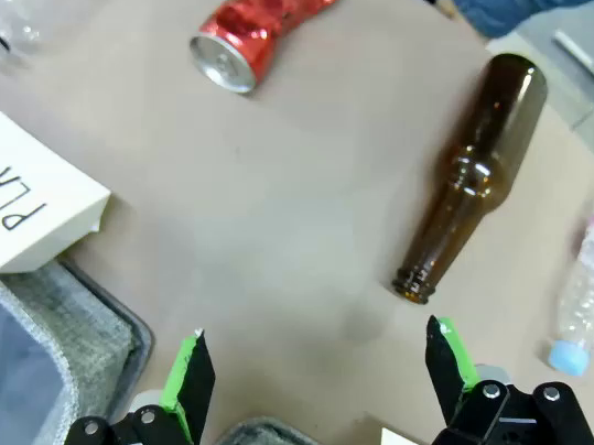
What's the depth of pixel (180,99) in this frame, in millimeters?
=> 263 mm
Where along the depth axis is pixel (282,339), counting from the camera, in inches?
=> 9.7 in
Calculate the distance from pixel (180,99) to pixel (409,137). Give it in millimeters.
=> 163 mm
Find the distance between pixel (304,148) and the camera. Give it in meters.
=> 0.267 m
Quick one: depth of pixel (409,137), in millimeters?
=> 277 mm
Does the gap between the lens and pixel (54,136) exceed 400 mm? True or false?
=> false
